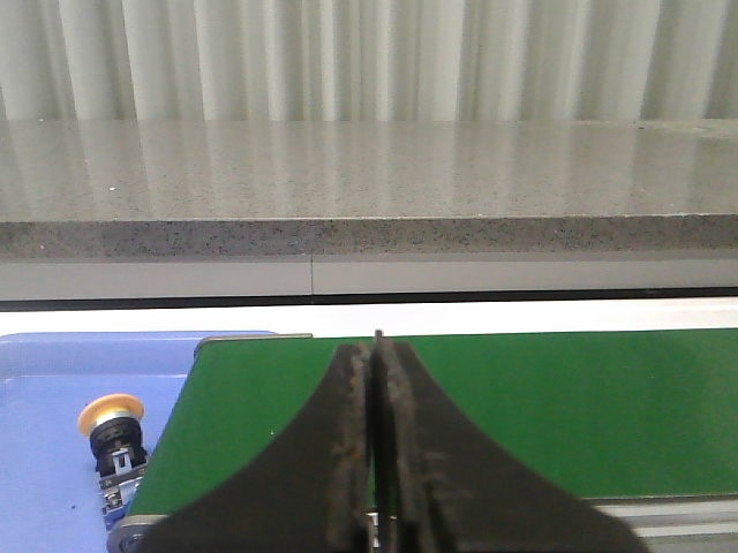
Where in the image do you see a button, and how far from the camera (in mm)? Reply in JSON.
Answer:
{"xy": [113, 427], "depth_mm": 345}

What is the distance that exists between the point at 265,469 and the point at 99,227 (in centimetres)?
53.5

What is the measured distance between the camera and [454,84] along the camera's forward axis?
1015mm

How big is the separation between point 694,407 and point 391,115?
2.602ft

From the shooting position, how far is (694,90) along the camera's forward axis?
3.328 ft

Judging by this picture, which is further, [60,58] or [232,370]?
[60,58]

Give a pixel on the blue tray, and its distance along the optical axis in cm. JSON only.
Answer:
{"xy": [58, 392], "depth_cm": 44.2}

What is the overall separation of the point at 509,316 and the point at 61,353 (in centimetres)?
39.7

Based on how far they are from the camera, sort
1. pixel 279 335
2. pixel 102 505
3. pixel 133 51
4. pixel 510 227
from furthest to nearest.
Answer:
pixel 133 51
pixel 510 227
pixel 279 335
pixel 102 505

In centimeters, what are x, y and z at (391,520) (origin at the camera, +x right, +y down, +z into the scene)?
(0.3, 4.2, 8.8)

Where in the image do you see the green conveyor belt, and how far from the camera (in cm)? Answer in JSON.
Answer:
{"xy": [554, 403], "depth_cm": 32.7}

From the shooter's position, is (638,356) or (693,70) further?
(693,70)

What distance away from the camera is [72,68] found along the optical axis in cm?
100.0

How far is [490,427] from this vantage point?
30.8 cm

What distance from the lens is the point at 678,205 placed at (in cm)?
59.4

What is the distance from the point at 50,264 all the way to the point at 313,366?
1.140 ft

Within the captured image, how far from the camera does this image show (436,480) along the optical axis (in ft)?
0.223

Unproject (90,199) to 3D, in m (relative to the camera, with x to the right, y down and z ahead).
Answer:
(-0.294, -0.054, 0.599)

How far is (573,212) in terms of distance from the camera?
573 mm

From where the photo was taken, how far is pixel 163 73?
3.351 ft
